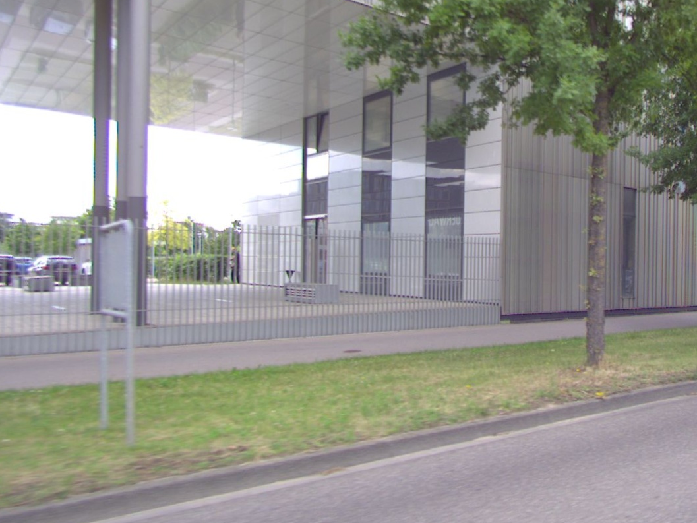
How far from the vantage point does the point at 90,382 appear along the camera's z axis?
8.96m

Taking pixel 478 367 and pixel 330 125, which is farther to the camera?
pixel 330 125

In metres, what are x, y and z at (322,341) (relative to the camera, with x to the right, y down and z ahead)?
(-0.48, 1.54, 13.29)

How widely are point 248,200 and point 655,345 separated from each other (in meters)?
22.2

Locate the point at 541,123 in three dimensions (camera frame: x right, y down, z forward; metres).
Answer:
(2.68, -1.86, 8.86)

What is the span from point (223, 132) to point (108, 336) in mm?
20106

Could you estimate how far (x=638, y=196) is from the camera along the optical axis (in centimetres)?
2037

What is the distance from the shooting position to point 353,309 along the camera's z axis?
15.8 m

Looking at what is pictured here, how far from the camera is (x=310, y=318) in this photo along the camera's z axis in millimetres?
14249

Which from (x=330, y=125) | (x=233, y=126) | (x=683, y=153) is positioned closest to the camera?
(x=683, y=153)

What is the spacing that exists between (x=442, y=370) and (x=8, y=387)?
5.49 m

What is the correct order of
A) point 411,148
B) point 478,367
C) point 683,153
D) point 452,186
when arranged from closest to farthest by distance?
point 478,367 → point 683,153 → point 452,186 → point 411,148

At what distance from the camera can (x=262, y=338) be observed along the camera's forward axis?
540 inches

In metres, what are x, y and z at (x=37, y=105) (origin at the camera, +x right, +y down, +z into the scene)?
(-11.69, -5.73, 27.24)

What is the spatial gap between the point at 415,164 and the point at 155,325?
34.1 feet

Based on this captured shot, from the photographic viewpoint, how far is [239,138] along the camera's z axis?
32.3m

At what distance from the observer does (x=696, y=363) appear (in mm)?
9098

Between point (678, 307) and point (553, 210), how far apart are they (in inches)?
290

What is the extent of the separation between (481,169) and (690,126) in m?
5.81

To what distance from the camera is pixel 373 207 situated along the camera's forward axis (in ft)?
74.0

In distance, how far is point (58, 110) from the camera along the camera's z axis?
2797 cm

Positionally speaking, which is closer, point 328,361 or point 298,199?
point 328,361

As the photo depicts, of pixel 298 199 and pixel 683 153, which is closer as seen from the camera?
pixel 683 153
